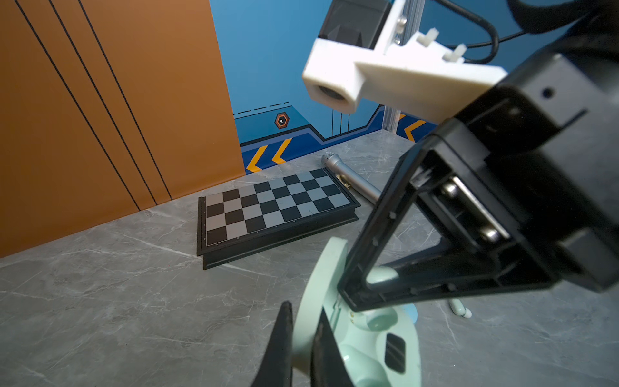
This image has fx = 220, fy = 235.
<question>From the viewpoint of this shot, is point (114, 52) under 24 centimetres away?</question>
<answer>No</answer>
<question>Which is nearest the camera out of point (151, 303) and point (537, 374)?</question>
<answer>point (537, 374)</answer>
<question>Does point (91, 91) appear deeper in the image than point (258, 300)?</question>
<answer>Yes</answer>
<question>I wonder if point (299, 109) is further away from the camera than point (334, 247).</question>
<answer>Yes</answer>
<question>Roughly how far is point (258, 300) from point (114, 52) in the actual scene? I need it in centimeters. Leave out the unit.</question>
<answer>48.2</answer>
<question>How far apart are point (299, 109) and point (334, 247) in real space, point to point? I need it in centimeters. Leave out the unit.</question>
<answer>59.4</answer>
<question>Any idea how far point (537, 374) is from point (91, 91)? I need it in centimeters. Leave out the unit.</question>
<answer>78.2</answer>
